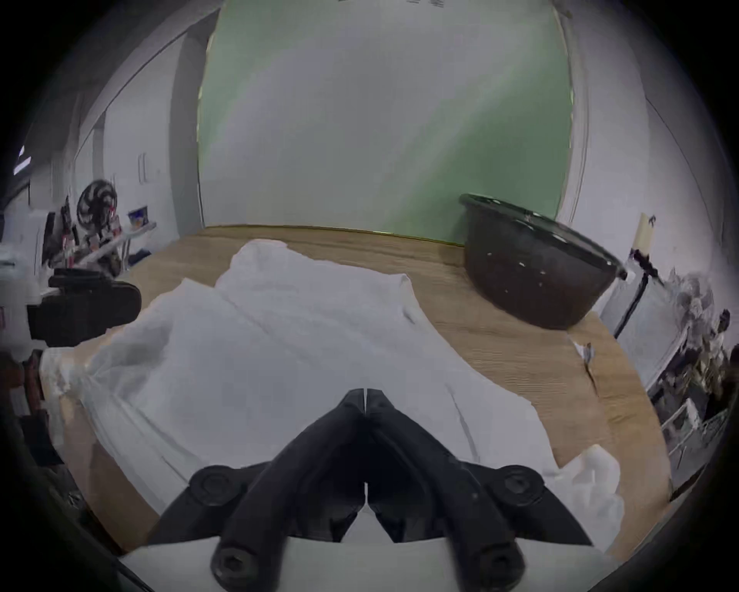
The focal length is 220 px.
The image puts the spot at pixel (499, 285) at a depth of 32.0 cm.
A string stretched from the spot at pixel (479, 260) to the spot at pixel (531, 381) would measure 22.0 cm.
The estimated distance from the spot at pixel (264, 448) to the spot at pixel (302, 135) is 63.1 cm.
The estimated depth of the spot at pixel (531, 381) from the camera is 20.7 cm.
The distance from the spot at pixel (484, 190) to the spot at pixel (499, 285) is 32.6 cm.
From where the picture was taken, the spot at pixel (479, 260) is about 35.1 cm away.
